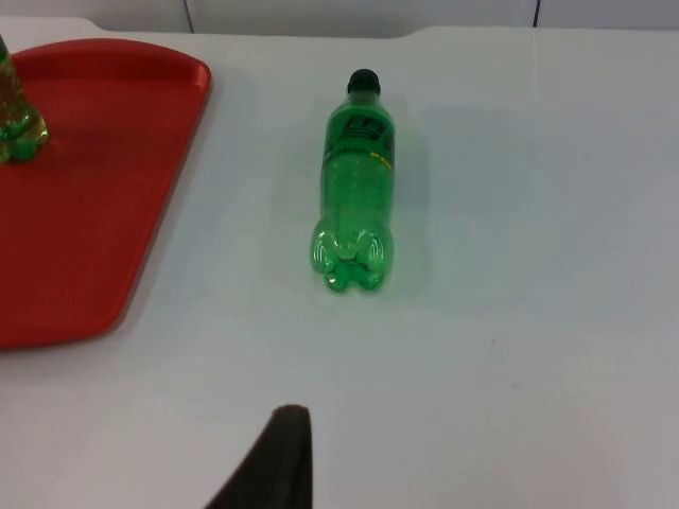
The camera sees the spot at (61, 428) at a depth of 0.43 m.
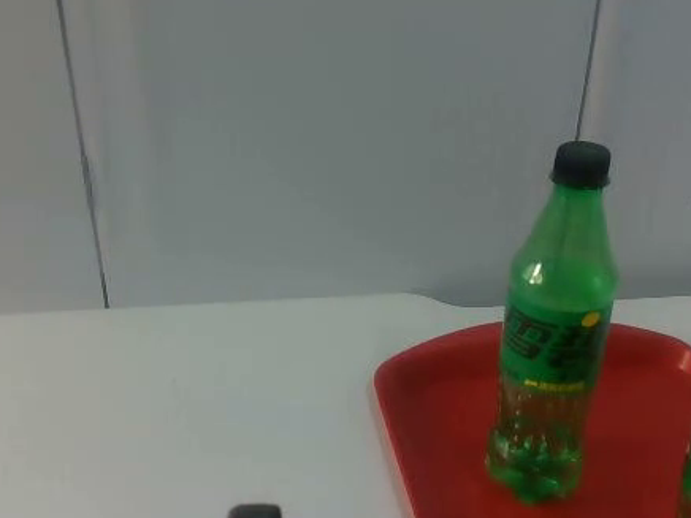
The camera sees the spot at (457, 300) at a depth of 0.87 m.
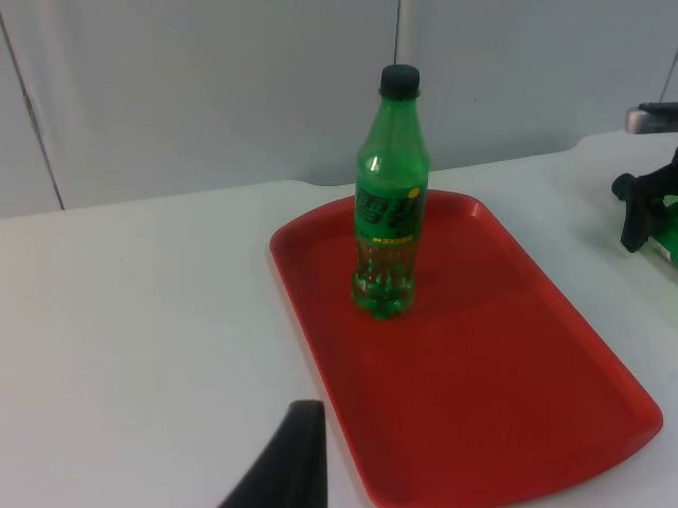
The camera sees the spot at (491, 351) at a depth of 0.59 m.
